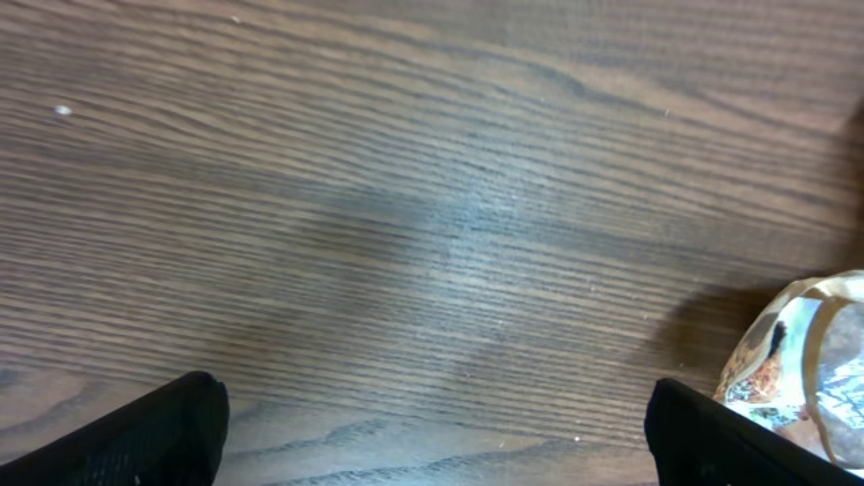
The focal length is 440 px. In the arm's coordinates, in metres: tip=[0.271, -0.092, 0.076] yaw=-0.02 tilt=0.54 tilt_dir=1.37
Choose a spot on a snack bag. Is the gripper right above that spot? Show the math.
Snack bag: at (793, 371)
Going straight down, the gripper lands at: (407, 340)
Error right in the picture ≈ 0.131 m
Error up in the picture ≈ -0.005 m
Picture right, in the arm's axes = (cos(yaw), sin(yaw)) = (cos(-0.02), sin(-0.02)) = (1.000, -0.020)
Picture up, in the arm's axes = (-sin(yaw), cos(yaw)) = (0.020, 1.000)
Move = error right × picture right + error up × picture up = 0.131 × (1.000, -0.020) + (-0.005) × (0.020, 1.000) = (0.131, -0.008) m
Target = tip + move = (0.271, -0.092) + (0.131, -0.008) = (0.402, -0.100) m
Length of the move = √(0.131² + (-0.008)²) = 0.131 m
Lined up (within 0.02 m)? 0.131 ≥ 0.02, so no
